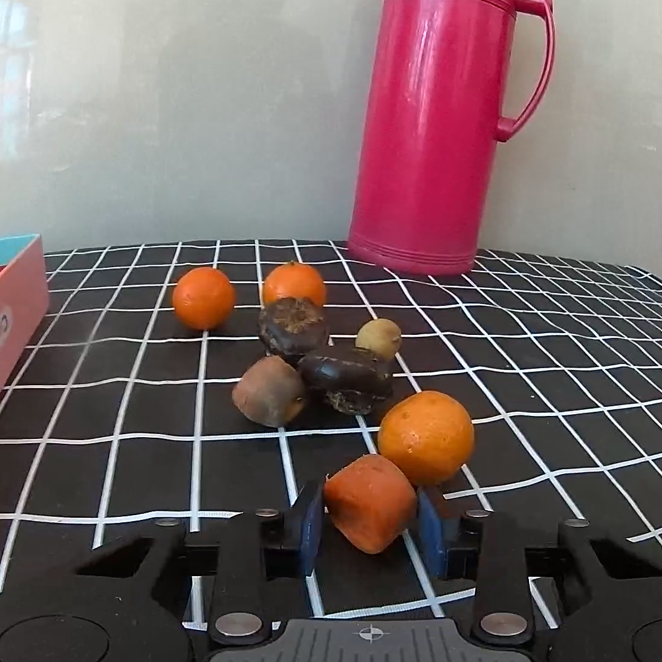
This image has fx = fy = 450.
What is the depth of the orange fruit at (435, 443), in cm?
17.4
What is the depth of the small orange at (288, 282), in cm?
28.8
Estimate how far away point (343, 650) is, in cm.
5.5
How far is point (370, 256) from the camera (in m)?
0.415
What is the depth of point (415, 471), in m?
0.170
